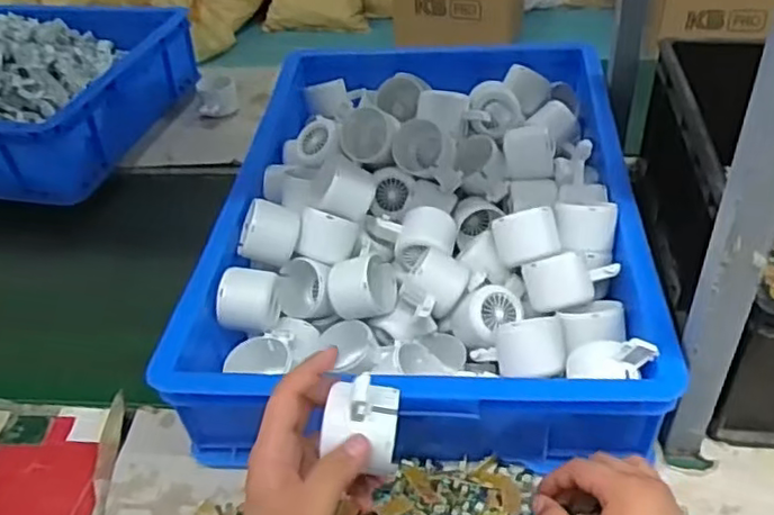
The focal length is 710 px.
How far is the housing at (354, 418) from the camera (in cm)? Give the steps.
Edge pixels: (368, 374), (368, 473)
Real span ≈ 6.5 cm
Apparent span = 473 - 374 = 99 px
Depth = focal length × real span / apparent span = 710 × 6.5 / 99 = 46.6 cm
